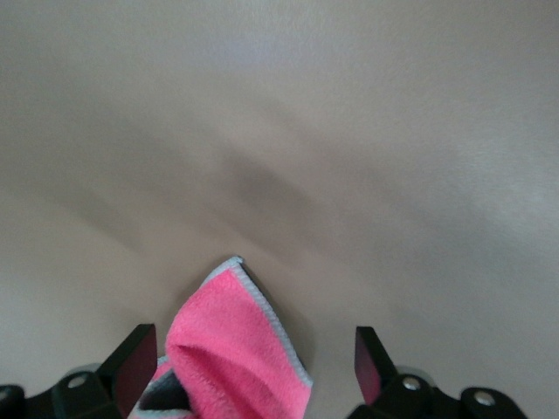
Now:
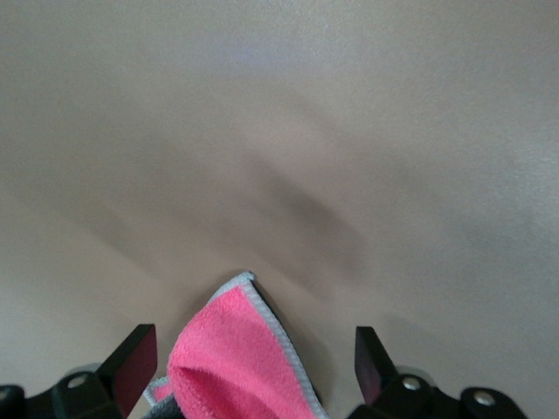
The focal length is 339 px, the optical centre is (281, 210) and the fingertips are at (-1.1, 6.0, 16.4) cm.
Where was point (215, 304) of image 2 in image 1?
[208, 285]
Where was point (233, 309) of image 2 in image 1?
[225, 289]
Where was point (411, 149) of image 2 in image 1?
[375, 146]
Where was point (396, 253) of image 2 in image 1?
[365, 234]
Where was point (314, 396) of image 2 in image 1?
[298, 362]
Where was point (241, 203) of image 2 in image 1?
[228, 195]
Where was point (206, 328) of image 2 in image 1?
[201, 308]
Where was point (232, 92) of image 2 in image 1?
[220, 97]
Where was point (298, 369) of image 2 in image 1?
[283, 339]
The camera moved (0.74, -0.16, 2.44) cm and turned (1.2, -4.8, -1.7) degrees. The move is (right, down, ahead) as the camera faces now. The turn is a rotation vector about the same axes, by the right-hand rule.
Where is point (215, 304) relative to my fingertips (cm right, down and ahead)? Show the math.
In image 1: (208, 285)
Lens distortion: small
Corrected for the turn = (208, 285) rotated by (-1.2, 4.8, 1.7) degrees = (235, 290)
Shift in x = 235 - 215 = 20 px
Pixels from centre = 235 - 281 = -46 px
Depth = (focal length · move right - pixels from centre · move ahead) / shift = (339 · 0.74 - (-46) · 2.44) / 20 = (250.86 - (-112.24)) / 20 = 363.1 / 20 = 18.2 cm
Right of the camera = (x - centre x) · depth / focal length = (215 - 281) · 18.2 / 339 = -3.5 cm
Down from the camera = (y - centre y) · depth / focal length = (304 - 210) · 18.2 / 339 = 5.0 cm
Offset = (right, down, depth) - fingertips = (-3.5, 5.0, 18.2) - (-1.1, 6.0, 16.4) = (-2.4, -1.0, 1.8) cm
Between the fingers? no
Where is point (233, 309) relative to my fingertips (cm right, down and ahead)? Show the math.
In image 1: (225, 289)
Lens distortion: small
Corrected for the turn = (225, 289) rotated by (-1.2, 4.8, 1.7) degrees = (251, 294)
Shift in x = 251 - 233 = 18 px
Pixels from centre = 251 - 281 = -30 px
Depth = (focal length · move right - pixels from centre · move ahead) / shift = (339 · 0.74 - (-30) · 2.44) / 18 = (250.86 - (-73.2)) / 18 = 324.06 / 18 = 18.0 cm
Right of the camera = (x - centre x) · depth / focal length = (233 - 281) · 18.0 / 339 = -2.5 cm
Down from the camera = (y - centre y) · depth / focal length = (309 - 210) · 18.0 / 339 = 5.3 cm
Offset = (right, down, depth) - fingertips = (-2.5, 5.3, 18.0) - (-1.1, 6.0, 16.4) = (-1.4, -0.7, 1.6) cm
Between the fingers? no
